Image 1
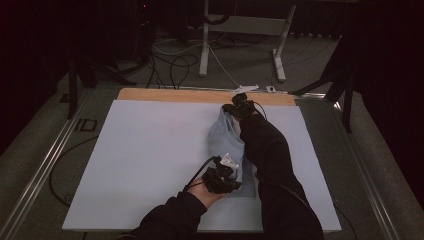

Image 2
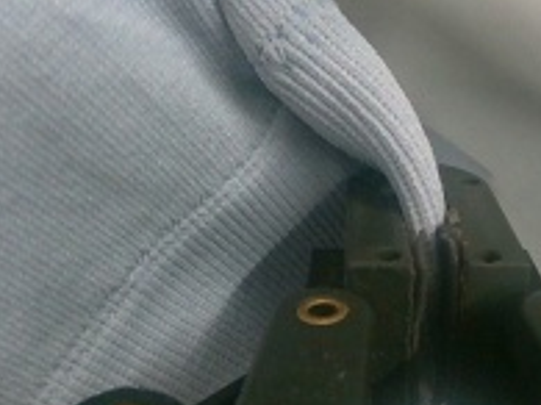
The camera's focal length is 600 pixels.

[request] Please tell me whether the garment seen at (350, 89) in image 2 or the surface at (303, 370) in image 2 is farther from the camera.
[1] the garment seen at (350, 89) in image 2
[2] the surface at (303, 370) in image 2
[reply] 1
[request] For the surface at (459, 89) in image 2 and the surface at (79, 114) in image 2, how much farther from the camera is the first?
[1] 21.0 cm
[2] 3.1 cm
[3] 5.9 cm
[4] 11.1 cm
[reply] 3
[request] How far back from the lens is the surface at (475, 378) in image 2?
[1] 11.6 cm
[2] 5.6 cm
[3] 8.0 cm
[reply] 3
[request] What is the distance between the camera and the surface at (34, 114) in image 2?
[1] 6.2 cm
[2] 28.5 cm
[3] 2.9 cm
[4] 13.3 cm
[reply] 4
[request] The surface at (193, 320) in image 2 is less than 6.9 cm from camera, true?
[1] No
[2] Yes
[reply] 1
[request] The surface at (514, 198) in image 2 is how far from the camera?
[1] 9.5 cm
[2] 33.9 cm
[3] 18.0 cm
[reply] 3
